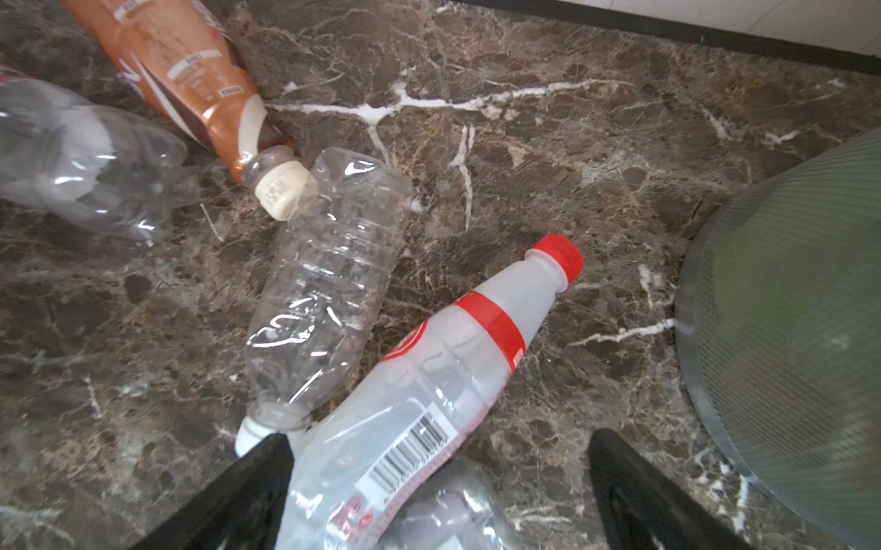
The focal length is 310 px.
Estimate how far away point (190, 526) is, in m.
0.062
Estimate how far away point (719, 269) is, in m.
0.179
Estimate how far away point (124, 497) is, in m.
0.172
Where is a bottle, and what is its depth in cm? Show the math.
Pixel: (374, 449)
Edge pixels: (382, 359), (468, 434)
Span in the image = sqrt((468 - 382)^2 + (434 - 359)^2) = 114 px
Actual span ≈ 5.3 cm
Distance = focal length * actual span / span in the image = 310 * 5.3 / 114 = 14.4 cm
